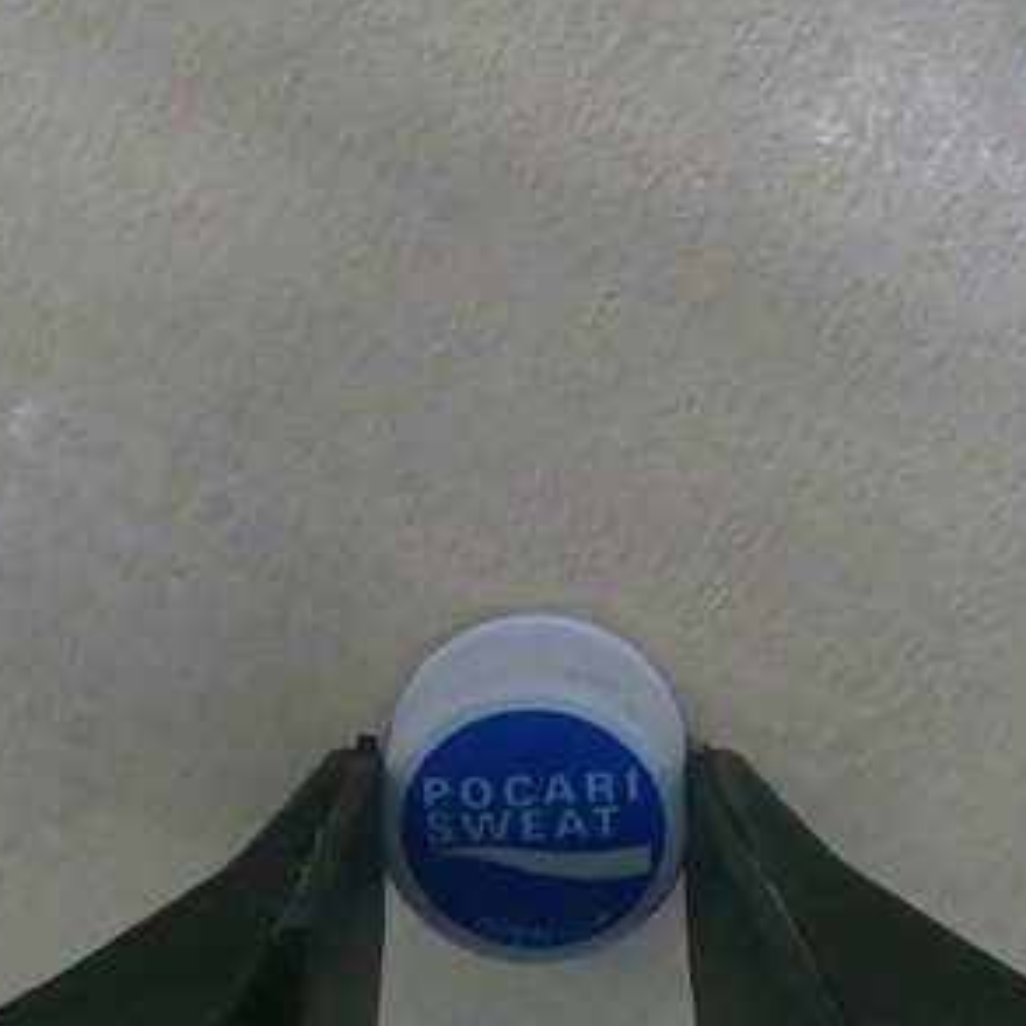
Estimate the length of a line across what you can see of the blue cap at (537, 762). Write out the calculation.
Real span ≈ 3.2 cm
Endpoints: (537, 618), (537, 957)
Span in the image = 957 - 618 = 339 px
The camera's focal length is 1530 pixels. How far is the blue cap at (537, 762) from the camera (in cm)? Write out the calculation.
Distance from the camera = focal length · real span / span in the image = 1530 · 3.2 / 339 = 14.4 cm
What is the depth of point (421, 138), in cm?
14.1
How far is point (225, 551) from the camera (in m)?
0.152
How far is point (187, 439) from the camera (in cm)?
14.9
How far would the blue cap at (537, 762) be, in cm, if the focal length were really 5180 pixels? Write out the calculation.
Distance from the camera = focal length · real span / span in the image = 5180 · 3.2 / 339 = 48.9 cm
